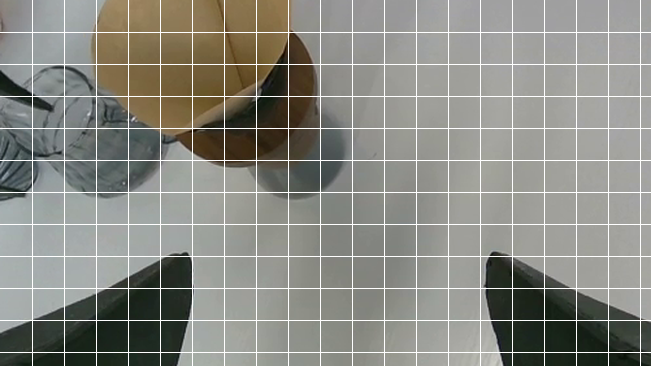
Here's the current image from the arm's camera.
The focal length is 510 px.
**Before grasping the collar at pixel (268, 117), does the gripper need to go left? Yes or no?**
Yes.

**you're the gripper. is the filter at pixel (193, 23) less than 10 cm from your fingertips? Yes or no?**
No.

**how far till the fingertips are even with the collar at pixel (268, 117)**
About 15.4 cm.

